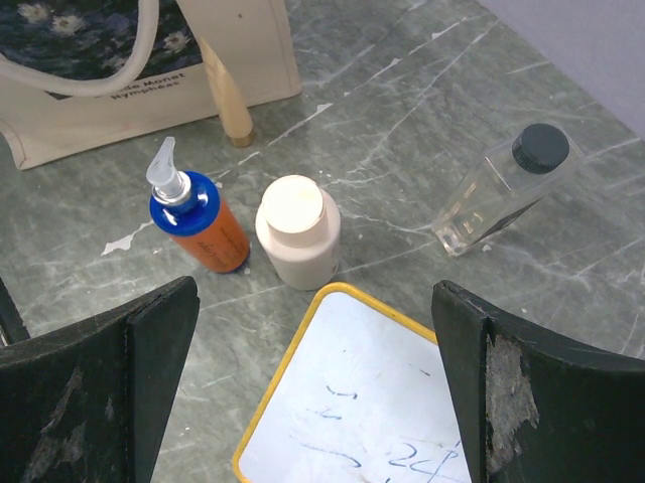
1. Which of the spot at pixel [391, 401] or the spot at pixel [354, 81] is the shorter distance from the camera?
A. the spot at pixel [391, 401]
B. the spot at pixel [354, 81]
A. the spot at pixel [391, 401]
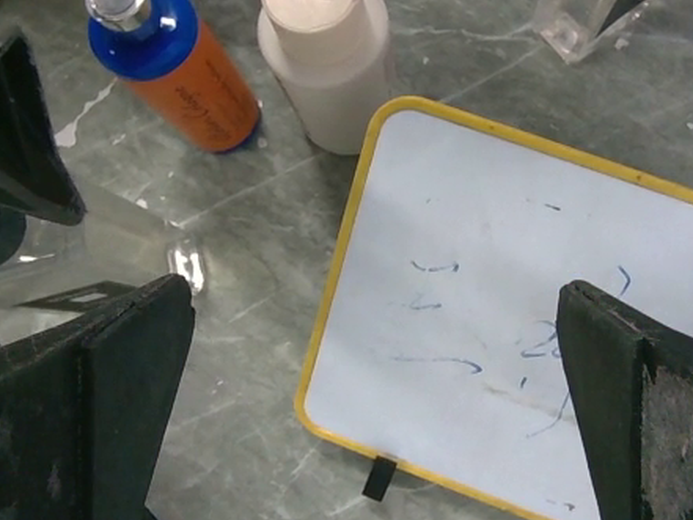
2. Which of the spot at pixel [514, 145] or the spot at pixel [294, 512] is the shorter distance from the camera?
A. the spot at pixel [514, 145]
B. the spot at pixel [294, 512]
A. the spot at pixel [514, 145]
